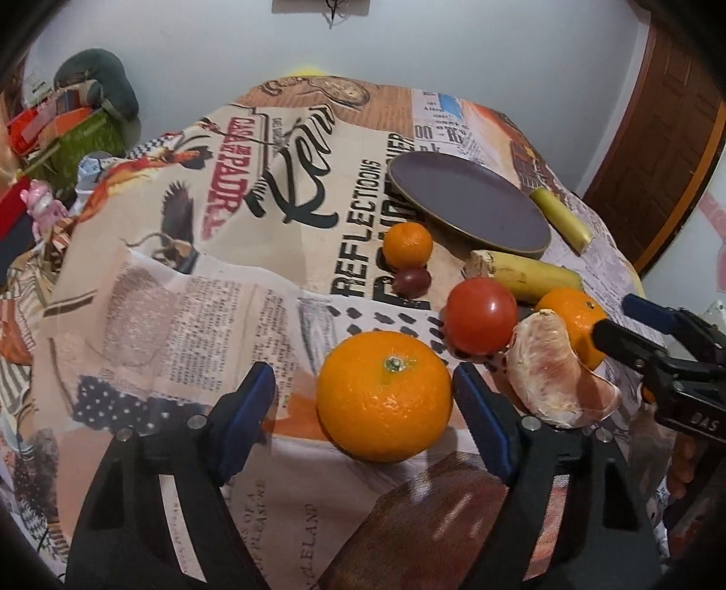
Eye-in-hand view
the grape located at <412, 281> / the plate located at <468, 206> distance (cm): 15
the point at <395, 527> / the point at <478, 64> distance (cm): 162
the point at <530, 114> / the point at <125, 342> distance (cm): 192
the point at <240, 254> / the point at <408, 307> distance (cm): 12
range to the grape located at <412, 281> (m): 0.19
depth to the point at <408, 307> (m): 0.19
